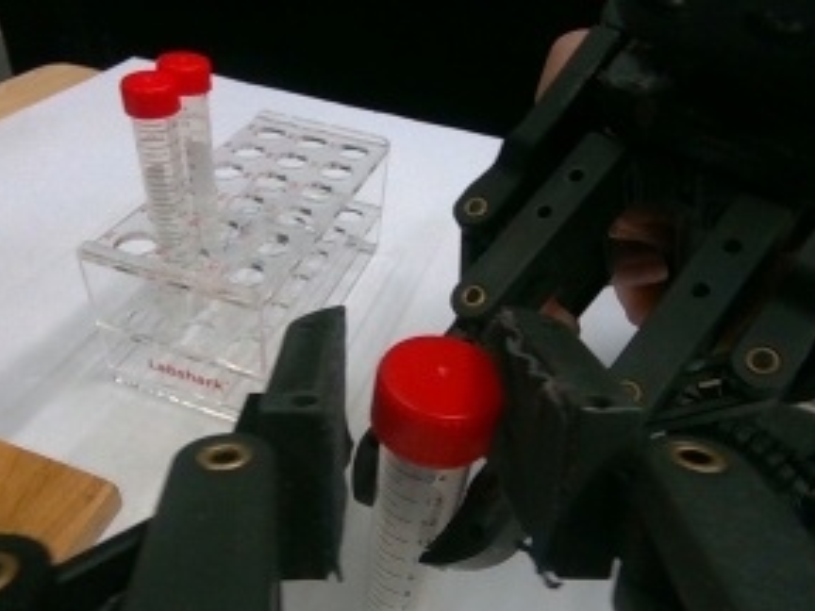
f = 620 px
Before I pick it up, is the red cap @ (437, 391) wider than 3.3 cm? no
